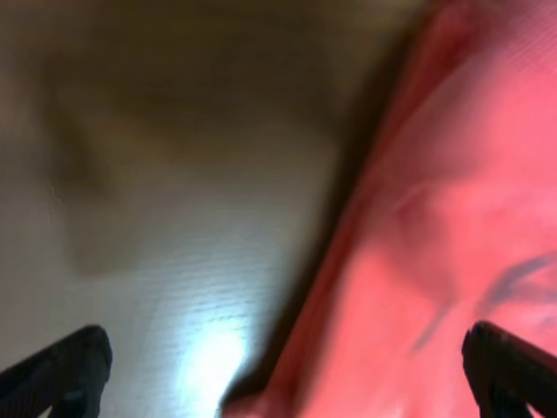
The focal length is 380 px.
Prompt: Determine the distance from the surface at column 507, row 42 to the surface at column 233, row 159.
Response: 0.141 m.

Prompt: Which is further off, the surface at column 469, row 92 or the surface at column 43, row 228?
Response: The surface at column 469, row 92.

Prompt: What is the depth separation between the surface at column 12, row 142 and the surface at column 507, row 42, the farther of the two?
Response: 0.042 m.

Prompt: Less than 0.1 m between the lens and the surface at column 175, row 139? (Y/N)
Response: N.

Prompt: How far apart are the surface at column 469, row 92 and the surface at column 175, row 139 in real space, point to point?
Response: 0.134 m.

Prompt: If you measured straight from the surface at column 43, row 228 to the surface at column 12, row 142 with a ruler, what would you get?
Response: 0.032 m.

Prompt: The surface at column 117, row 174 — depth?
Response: 0.142 m.

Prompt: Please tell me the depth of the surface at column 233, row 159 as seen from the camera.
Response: 0.152 m.

